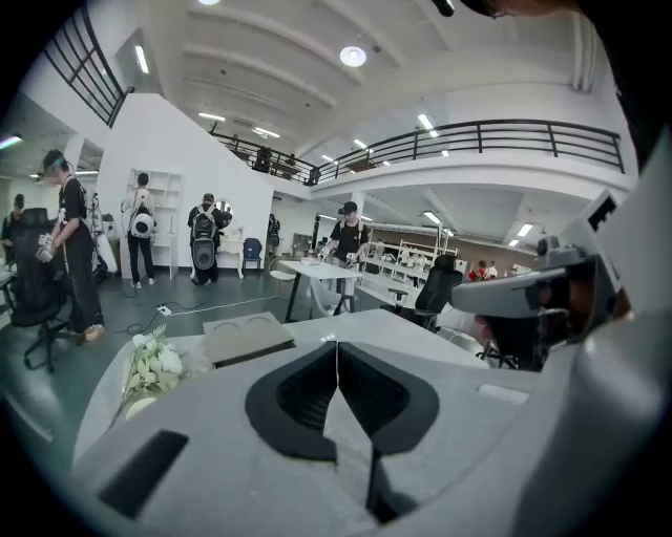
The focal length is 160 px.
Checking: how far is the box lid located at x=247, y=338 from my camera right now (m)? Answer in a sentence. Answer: Seen from the camera, the box lid located at x=247, y=338 lies at a depth of 0.40 m.
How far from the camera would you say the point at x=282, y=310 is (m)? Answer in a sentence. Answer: Seen from the camera, the point at x=282, y=310 lies at a depth of 2.13 m.
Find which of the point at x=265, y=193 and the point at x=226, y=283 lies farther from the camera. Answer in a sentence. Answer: Given the point at x=265, y=193 and the point at x=226, y=283, the farther one from the lens is the point at x=265, y=193.
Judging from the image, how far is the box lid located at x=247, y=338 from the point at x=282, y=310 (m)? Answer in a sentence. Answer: distance from the box lid located at x=247, y=338 to the point at x=282, y=310 is roughly 1.86 m
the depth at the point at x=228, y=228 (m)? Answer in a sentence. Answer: The distance from the camera to the point at x=228, y=228 comes out to 2.94 m.
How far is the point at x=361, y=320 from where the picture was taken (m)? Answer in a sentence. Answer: From the lens, the point at x=361, y=320 is about 0.74 m away.
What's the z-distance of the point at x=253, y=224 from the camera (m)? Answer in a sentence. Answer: In camera coordinates, the point at x=253, y=224 has a depth of 3.31 m.
